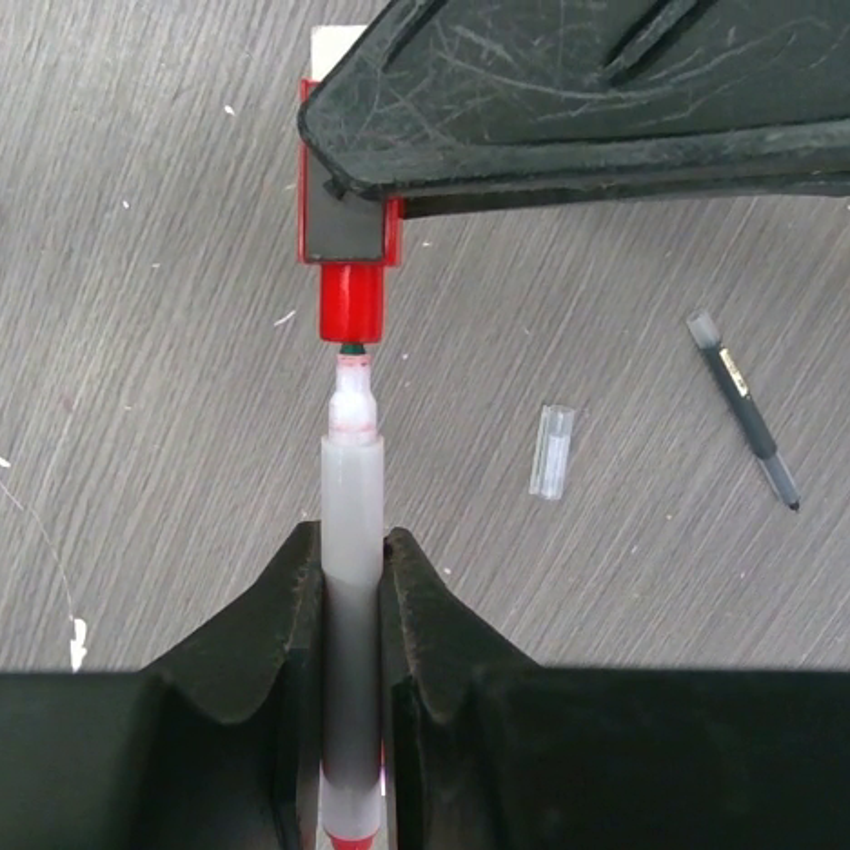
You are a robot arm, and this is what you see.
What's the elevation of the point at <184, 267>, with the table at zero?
0.0cm

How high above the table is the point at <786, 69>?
21.4cm

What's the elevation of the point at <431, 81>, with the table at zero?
20.4cm

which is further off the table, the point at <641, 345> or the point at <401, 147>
The point at <401, 147>

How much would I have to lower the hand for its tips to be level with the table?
17.2cm

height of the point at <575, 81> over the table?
20.8cm

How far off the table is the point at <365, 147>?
20.3cm

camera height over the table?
30.3cm

